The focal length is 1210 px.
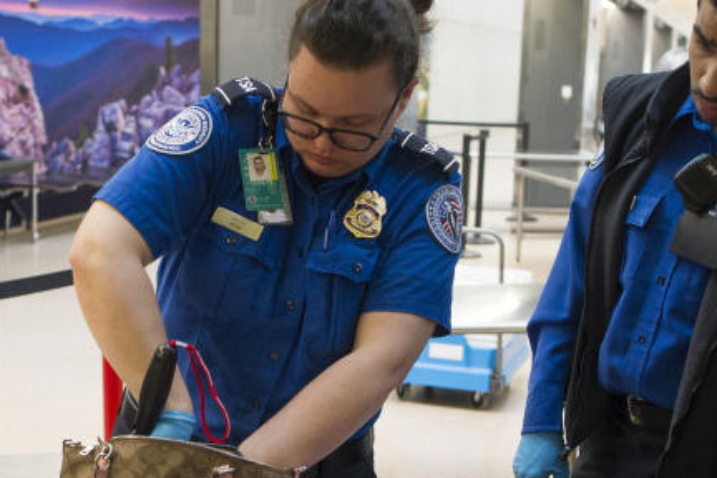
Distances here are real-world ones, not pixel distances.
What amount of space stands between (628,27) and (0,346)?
1759 cm

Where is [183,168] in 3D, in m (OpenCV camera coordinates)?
(-0.24, -0.10, 1.68)

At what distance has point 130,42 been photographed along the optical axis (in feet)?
43.5

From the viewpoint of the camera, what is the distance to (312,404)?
5.18 ft

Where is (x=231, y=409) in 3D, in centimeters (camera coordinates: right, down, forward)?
(-18, 25, 174)

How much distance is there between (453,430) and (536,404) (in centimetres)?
362

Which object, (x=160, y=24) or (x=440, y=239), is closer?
(x=440, y=239)

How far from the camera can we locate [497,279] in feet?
21.9

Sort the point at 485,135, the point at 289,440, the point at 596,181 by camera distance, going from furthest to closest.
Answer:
1. the point at 485,135
2. the point at 596,181
3. the point at 289,440

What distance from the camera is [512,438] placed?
5.51m

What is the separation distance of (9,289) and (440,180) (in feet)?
4.48

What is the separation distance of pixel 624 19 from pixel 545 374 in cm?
2107

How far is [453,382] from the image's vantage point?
19.4ft

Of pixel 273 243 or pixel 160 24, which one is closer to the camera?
pixel 273 243

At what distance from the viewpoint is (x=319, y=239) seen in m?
1.72

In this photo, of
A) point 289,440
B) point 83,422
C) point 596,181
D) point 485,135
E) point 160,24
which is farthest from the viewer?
point 160,24

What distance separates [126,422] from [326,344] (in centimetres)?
31

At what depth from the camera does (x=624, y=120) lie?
6.48ft

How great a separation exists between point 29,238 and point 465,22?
198 inches

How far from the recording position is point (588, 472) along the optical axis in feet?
6.38

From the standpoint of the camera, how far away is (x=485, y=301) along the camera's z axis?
192 inches

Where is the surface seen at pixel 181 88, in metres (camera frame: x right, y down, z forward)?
(-2.14, -1.81, 14.71)

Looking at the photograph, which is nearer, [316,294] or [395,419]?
[316,294]
